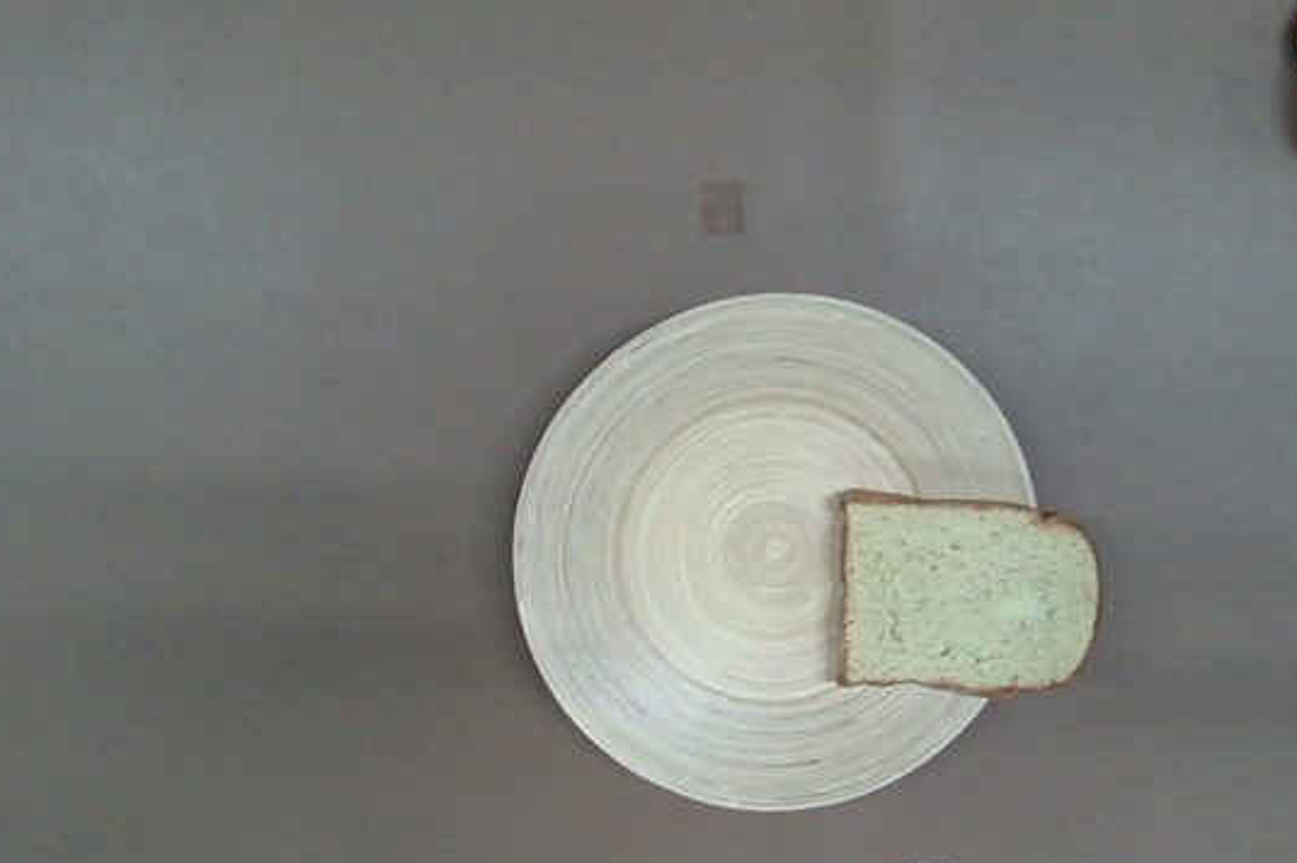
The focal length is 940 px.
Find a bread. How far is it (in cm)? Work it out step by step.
Pixel: (970, 595)
Endpoints: (842, 587), (1096, 606)
Apparent size = sqrt((1096 - 842)^2 + (606 - 587)^2) = 255 px
Actual size ≈ 13.8 cm
Depth = focal length * actual size / apparent size = 940 * 13.8 / 255 = 50.9 cm
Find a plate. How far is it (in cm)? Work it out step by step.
Pixel: (675, 553)
Endpoints: (701, 801), (826, 300)
Apparent size = sqrt((826 - 701)^2 + (801 - 300)^2) = 516 px
Actual size ≈ 29.9 cm
Depth = focal length * actual size / apparent size = 940 * 29.9 / 516 = 54.5 cm
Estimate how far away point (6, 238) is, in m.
0.54
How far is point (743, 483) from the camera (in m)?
0.56
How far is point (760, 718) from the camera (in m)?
0.57
